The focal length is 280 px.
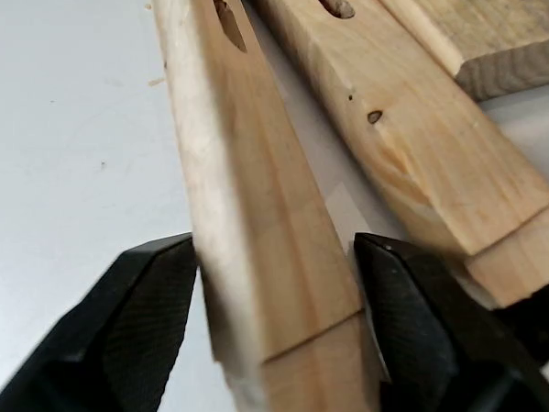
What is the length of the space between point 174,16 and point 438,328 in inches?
4.92

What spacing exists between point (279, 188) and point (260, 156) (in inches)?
0.47

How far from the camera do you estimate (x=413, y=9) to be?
0.110m

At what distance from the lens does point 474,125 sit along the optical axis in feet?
0.290

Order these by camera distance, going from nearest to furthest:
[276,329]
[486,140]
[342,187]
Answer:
[276,329], [486,140], [342,187]

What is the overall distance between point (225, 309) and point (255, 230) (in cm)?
2.2

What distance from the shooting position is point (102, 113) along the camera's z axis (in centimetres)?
13.6

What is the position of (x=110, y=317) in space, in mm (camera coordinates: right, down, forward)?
(-33, 22, 55)

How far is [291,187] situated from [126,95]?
4.23 inches

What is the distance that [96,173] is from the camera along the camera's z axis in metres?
0.123

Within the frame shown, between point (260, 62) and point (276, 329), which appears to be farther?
point (260, 62)

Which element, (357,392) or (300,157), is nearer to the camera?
(357,392)

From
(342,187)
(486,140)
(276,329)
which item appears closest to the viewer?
(276,329)

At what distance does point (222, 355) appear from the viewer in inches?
2.82

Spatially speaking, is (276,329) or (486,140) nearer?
(276,329)

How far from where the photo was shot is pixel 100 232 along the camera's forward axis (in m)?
0.112

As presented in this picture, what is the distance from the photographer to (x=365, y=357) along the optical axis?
7.0 cm

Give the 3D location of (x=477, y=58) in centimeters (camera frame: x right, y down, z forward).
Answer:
(6.9, -5.0, 9.7)

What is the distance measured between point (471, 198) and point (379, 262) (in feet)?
0.103

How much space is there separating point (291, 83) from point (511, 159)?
0.304ft

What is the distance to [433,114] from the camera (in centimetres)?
9.1

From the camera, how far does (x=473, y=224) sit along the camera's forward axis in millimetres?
76

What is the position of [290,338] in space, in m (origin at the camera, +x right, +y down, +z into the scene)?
(0.004, 0.032, 0.064)
